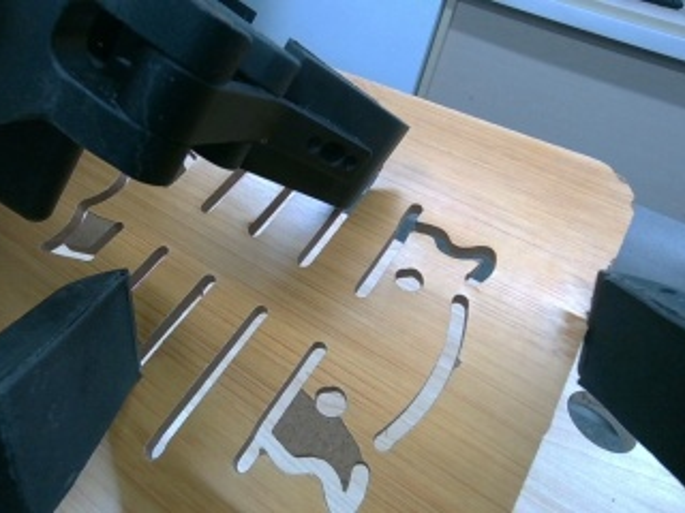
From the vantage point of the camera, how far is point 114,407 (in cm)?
7.5

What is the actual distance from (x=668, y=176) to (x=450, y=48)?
66.3 centimetres

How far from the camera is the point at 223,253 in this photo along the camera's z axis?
0.098 m

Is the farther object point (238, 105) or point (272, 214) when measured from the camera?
point (272, 214)

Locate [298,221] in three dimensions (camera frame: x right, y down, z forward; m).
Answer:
(-0.010, -0.008, 0.102)

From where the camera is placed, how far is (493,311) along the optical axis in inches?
3.50

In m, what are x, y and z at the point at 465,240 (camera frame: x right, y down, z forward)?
(0.025, -0.003, 0.097)

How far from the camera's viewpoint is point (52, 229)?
0.332 ft

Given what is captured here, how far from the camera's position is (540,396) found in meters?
0.081

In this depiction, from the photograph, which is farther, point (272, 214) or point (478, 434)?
point (272, 214)

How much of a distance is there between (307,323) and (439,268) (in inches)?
1.13

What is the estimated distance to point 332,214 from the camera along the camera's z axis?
0.334ft

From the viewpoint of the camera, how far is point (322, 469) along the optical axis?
77 mm

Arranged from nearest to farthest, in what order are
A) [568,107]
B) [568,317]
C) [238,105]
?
[238,105]
[568,317]
[568,107]

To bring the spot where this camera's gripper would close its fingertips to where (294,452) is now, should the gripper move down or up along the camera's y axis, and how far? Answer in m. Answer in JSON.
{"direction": "down", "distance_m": 0.027}

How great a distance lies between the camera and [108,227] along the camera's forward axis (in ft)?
0.336

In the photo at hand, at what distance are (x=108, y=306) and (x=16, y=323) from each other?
0.013 meters

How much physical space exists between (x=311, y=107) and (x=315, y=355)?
47 mm

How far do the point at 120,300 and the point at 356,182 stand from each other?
53 millimetres

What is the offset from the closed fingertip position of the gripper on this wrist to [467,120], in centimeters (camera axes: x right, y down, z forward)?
(2.8, -3.9, 0.1)

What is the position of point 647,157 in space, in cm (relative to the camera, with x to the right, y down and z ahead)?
(78.0, -25.5, 123.2)

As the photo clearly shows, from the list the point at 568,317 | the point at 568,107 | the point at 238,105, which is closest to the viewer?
the point at 238,105

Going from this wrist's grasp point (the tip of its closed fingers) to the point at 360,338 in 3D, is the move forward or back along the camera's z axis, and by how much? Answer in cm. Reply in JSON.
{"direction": "back", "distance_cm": 2.5}

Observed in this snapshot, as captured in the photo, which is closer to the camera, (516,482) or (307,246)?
(516,482)

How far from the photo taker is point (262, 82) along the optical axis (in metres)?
0.073

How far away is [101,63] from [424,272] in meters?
0.066

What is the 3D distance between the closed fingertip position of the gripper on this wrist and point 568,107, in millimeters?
1358
